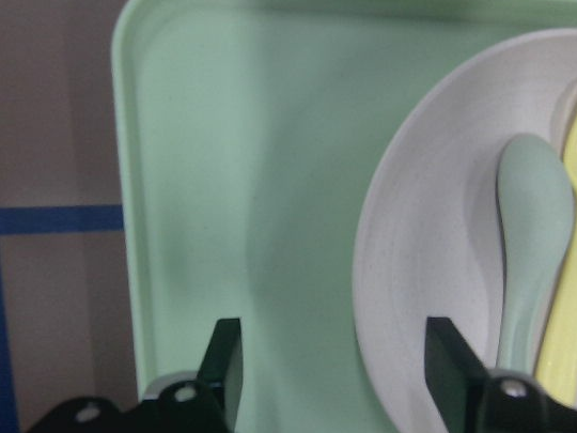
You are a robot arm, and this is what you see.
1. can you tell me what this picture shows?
a robot gripper's black fingers are over a light green tray holding a whitish plate with a pale grey-green spoon and something yellow on it.
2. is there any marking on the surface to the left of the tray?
yes, there are dark blue stripes on the brownish-grey surface.
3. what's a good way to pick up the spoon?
grip it gently by the handle
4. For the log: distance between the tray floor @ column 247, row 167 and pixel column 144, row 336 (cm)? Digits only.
7.6
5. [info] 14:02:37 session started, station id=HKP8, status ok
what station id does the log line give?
HKP8
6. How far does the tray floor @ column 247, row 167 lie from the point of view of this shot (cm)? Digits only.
20.0
